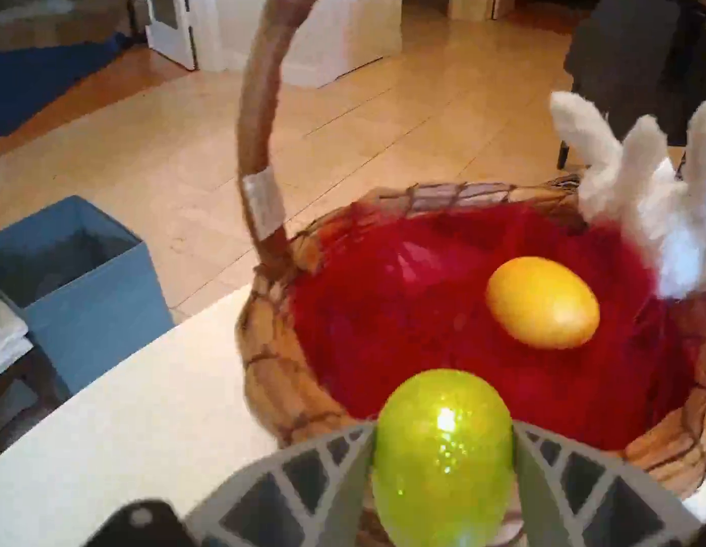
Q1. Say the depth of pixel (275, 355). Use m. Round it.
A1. Somewhere near 0.2 metres.

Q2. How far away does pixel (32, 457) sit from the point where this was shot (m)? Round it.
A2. About 0.3 metres from the camera.

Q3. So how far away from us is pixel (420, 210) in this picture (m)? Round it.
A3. 0.3 metres.

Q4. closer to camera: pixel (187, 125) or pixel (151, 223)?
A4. I'd say pixel (151, 223).

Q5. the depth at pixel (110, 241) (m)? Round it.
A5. 1.4 metres or so.

